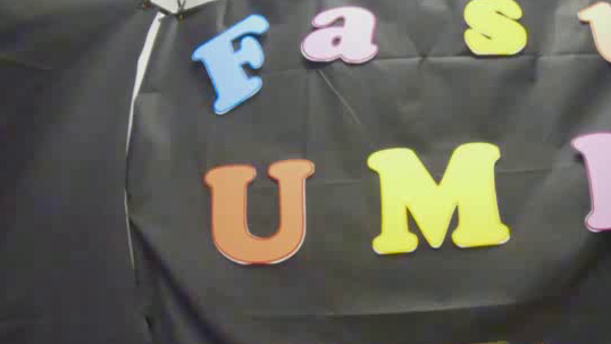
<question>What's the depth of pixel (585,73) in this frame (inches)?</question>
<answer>I'd say 35.3 inches.</answer>
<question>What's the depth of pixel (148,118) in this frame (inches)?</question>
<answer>I'd say 47.9 inches.</answer>
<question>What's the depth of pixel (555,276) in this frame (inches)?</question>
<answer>I'd say 28.5 inches.</answer>
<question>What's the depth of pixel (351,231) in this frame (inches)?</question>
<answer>I'd say 37.0 inches.</answer>
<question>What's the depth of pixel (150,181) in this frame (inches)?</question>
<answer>I'd say 43.8 inches.</answer>
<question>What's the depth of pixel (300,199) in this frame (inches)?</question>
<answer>I'd say 39.6 inches.</answer>
